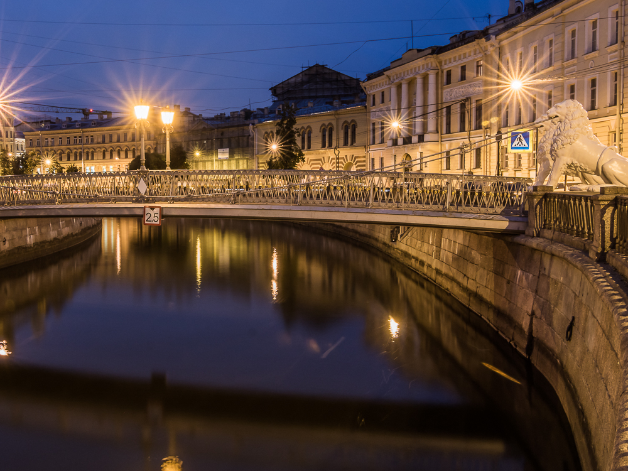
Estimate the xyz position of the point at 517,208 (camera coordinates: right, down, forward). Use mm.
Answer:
(4348, -582, 13946)

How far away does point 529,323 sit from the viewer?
43.7 feet

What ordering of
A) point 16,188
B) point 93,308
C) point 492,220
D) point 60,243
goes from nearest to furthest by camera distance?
point 492,220, point 16,188, point 93,308, point 60,243

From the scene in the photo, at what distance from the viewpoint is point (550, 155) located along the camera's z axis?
43.3 feet

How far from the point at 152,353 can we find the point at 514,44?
2512cm

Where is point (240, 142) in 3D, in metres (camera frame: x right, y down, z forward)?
(-8.15, -10.28, 68.96)

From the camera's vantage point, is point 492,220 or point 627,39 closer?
point 492,220

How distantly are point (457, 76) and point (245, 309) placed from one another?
23438 mm

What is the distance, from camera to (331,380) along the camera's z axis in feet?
43.8

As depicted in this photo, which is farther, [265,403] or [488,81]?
[488,81]

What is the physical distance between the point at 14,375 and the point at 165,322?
5280 mm

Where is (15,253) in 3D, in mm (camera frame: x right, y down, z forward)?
(-13187, 798, 26682)

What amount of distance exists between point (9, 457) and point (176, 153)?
58975 millimetres

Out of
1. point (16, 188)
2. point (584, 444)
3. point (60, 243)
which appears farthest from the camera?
point (60, 243)

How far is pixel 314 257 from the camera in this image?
3172 cm

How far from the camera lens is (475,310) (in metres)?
17.8

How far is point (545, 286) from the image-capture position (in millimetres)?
12234

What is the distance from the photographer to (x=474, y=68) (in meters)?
35.8

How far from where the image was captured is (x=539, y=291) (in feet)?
41.5

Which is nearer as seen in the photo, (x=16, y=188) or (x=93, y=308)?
(x=16, y=188)

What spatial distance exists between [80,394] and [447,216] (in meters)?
8.49

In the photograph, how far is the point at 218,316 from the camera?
19182 mm

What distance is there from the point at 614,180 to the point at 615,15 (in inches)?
596
